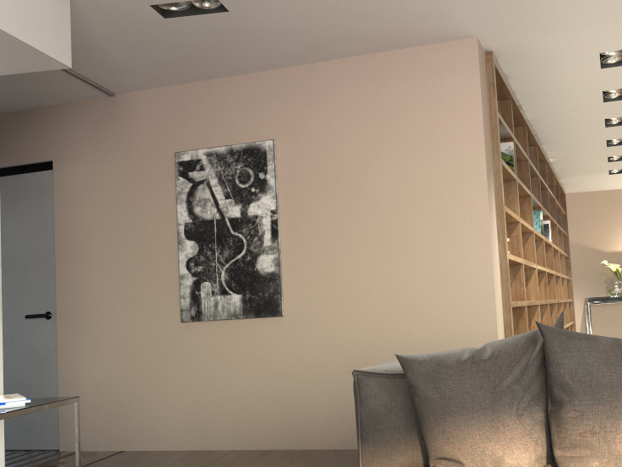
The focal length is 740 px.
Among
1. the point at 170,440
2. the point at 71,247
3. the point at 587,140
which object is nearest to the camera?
the point at 170,440

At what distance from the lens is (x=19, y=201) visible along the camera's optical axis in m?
5.89

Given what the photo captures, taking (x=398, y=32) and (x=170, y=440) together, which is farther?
(x=170, y=440)

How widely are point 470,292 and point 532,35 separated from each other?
1.65 meters

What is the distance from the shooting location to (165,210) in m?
5.32

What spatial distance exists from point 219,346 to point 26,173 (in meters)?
2.08

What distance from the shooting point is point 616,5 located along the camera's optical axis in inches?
160

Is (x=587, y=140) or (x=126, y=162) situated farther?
(x=587, y=140)

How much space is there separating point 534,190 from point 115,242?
160 inches

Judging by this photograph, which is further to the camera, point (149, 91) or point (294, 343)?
point (149, 91)

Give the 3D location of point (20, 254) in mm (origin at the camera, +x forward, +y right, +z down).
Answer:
(5853, -2129, 161)

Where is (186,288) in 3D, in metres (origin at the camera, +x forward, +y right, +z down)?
(5.17, -0.83, 0.37)

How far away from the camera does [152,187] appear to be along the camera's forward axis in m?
5.38

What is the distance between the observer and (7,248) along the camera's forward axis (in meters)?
5.91

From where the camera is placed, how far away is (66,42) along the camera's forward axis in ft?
12.3

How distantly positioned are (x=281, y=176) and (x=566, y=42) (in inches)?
80.7

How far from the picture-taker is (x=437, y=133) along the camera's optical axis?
4571 mm

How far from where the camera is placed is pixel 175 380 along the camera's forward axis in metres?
5.18

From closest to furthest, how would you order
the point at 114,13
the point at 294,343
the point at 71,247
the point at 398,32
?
the point at 114,13
the point at 398,32
the point at 294,343
the point at 71,247

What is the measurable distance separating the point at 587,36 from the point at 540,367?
334 cm

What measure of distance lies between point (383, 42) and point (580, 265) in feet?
24.6

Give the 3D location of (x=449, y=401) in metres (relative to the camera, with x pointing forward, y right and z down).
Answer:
(1.87, 0.35, 0.43)

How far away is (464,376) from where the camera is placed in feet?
6.19
